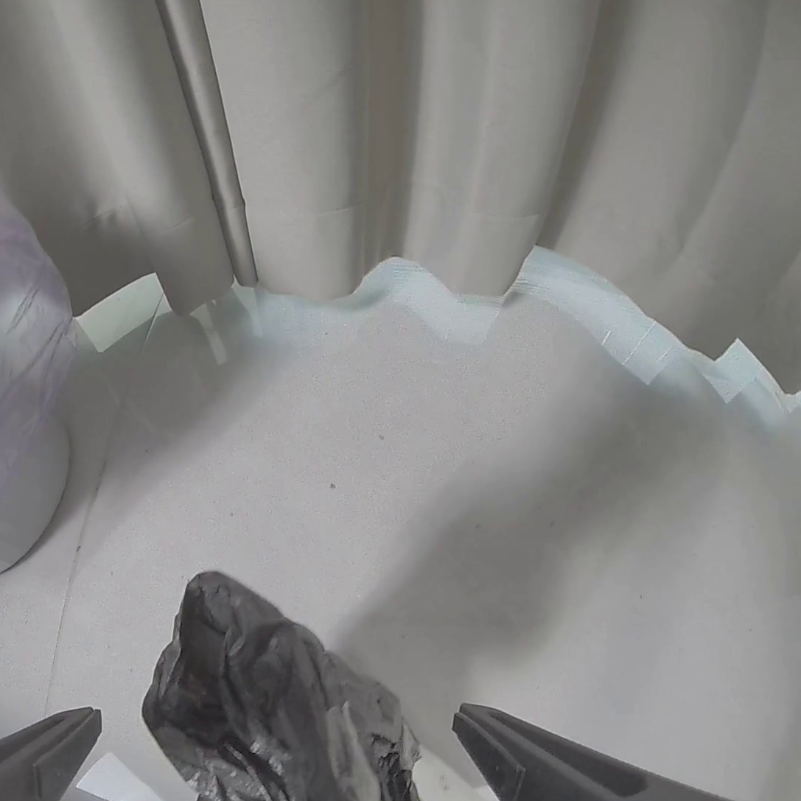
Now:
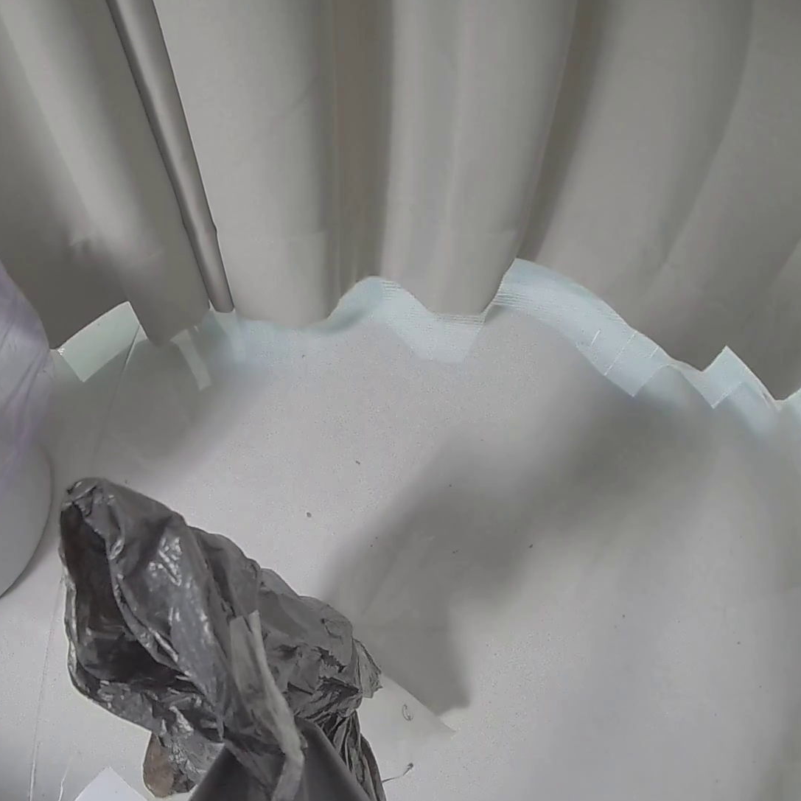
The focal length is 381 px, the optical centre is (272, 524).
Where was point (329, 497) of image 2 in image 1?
[353, 471]
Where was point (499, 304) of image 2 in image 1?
[517, 290]
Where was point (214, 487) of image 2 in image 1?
[237, 456]
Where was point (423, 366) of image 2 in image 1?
[445, 348]
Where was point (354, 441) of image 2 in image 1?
[378, 417]
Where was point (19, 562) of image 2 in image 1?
[34, 530]
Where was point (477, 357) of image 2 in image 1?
[498, 341]
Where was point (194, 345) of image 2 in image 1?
[212, 321]
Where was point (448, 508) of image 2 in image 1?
[470, 486]
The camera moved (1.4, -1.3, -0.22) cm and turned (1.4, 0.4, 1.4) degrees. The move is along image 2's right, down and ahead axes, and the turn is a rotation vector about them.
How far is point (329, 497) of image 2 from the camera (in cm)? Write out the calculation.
Match in image 1: (353, 471)
Lens distortion: small
With the camera's turn undone = (353, 471) rotated by (-1.4, -0.4, -1.4) degrees = (349, 479)
Disparity in x = 349 − 329 = 20 px
Pixels from centre = 349 − 272 = 77 px
Depth = (focal length × move right − pixels from centre × move ahead) / disparity = (381 × 1.4 − 77 × (-0.22)) / 20 = (533.4 − (-16.94)) / 20 = 550.34 / 20 = 27.5 cm
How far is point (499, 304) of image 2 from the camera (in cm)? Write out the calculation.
Match in image 1: (517, 290)
Lens distortion: too large to triangulate
Depth by eye ≈ 33.6 cm
